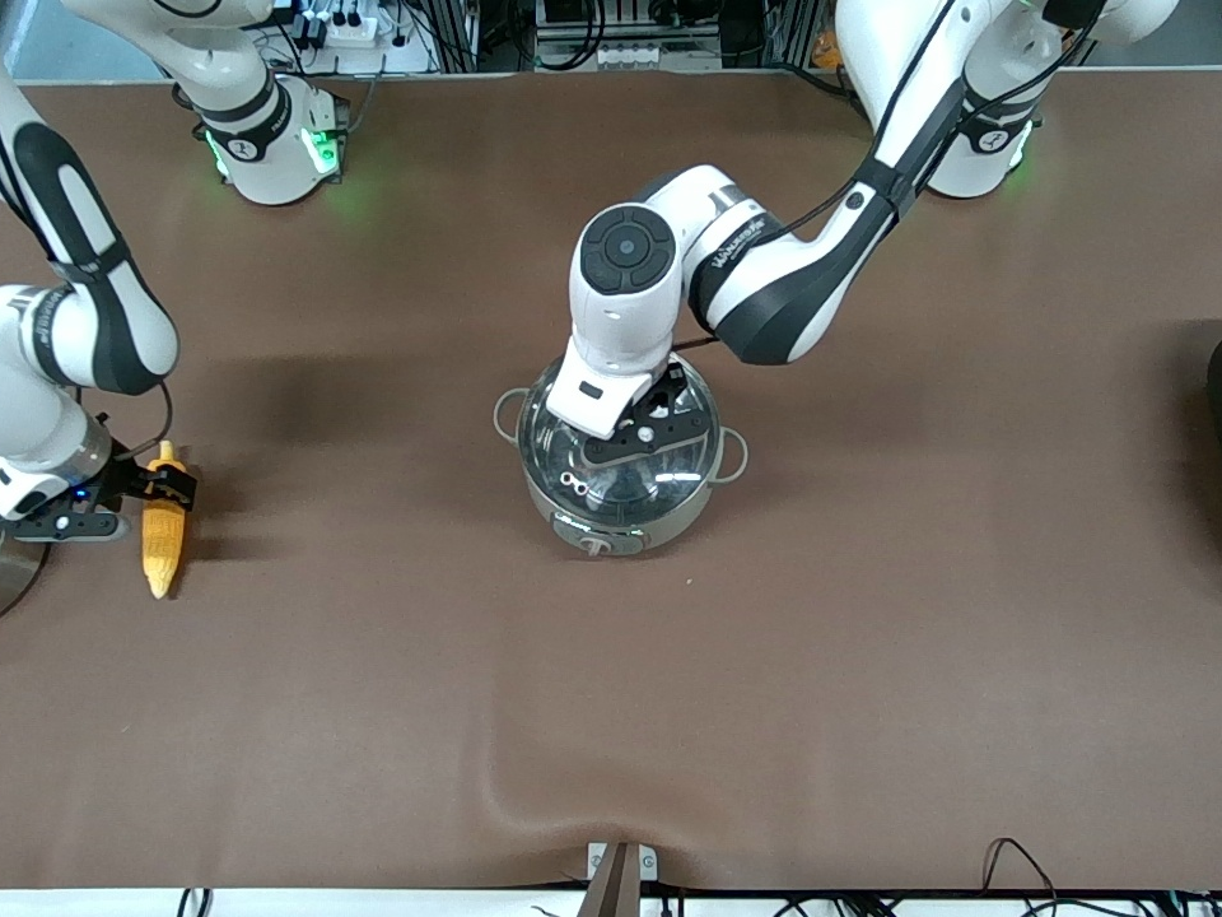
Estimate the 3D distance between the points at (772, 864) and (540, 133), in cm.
106.8
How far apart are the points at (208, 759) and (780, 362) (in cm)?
83.1
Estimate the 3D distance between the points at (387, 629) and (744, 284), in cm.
66.7
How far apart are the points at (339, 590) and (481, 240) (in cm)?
54.6
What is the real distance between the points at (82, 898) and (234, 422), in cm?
59.4
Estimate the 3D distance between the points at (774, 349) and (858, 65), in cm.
22.2
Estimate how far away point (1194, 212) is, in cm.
124.3
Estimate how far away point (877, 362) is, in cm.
117.0
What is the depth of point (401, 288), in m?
1.226
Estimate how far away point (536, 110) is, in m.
1.316
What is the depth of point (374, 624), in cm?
105.7
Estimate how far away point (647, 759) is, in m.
0.993
